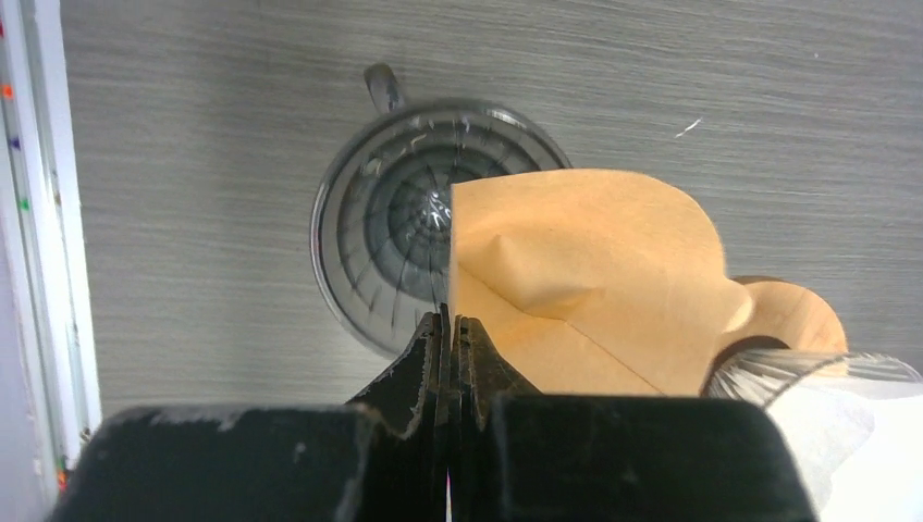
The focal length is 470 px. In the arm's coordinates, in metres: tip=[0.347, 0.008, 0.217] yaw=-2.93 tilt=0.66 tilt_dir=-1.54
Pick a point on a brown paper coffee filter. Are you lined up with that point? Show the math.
Brown paper coffee filter: pixel (588, 277)
Where the gripper would land if it went straight down: (416, 226)
Gap right in the picture ≈ 0.051 m
Gap up in the picture ≈ 0.008 m, after correcting for the viewing angle (in raw pixels, the point is below the landing spot)
Picture right, in the arm's axes = (cos(yaw), sin(yaw)) = (cos(-2.93), sin(-2.93)) = (-0.978, -0.210)
Picture up, in the arm's axes = (-sin(yaw), cos(yaw)) = (0.210, -0.978)
Move = gap right × picture right + gap up × picture up = 0.051 × (-0.978, -0.210) + 0.008 × (0.210, -0.978) = (-0.048, -0.019) m
Target = tip + move = (0.347, 0.008) + (-0.048, -0.019) = (0.299, -0.011) m
Length of the move = √((-0.048)² + (-0.019)²) = 0.052 m
Lined up (within 0.02 m)? 0.052 ≥ 0.02, so no
